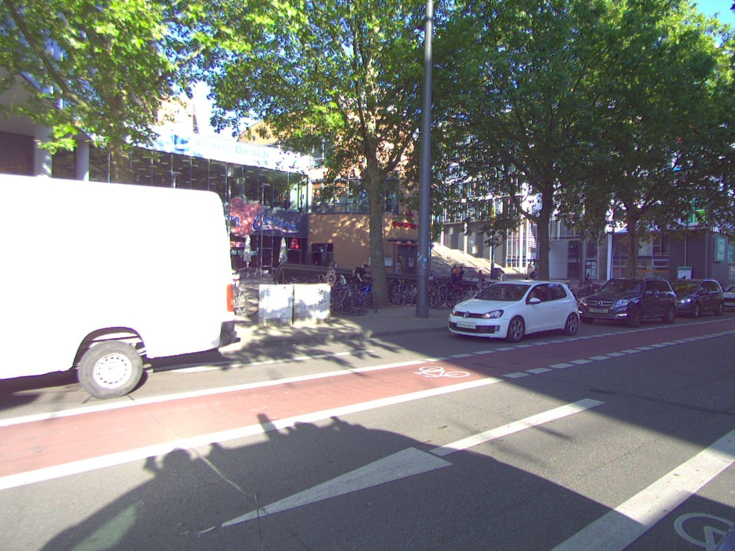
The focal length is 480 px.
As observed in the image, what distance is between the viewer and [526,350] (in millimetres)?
9664

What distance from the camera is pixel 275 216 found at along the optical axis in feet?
147

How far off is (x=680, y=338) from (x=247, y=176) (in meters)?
44.0

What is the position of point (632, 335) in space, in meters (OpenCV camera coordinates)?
(6.91, 1.50, 12.29)

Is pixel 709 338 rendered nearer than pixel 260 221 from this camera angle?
Yes

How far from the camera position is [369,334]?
11800 millimetres

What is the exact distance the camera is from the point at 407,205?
1859cm

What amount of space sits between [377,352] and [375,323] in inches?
144

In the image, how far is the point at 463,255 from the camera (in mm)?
73322

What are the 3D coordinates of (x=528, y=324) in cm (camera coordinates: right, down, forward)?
(384, 114, 1131)

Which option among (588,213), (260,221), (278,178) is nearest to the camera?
(588,213)

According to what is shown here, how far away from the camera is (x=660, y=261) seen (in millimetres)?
56296

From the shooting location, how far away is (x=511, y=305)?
11.1 metres

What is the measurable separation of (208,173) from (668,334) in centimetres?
4411

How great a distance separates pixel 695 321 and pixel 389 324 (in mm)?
11832

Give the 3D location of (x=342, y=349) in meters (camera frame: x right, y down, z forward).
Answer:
(-0.50, 1.43, 9.49)

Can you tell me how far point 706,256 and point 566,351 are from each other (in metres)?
53.2

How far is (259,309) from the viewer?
12083 mm

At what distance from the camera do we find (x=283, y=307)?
1227 centimetres

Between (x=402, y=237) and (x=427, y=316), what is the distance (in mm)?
29427

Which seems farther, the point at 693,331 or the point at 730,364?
the point at 693,331

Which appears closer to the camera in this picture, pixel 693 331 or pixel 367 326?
pixel 367 326

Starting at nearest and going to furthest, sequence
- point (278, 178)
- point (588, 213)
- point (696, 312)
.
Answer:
point (696, 312) < point (588, 213) < point (278, 178)
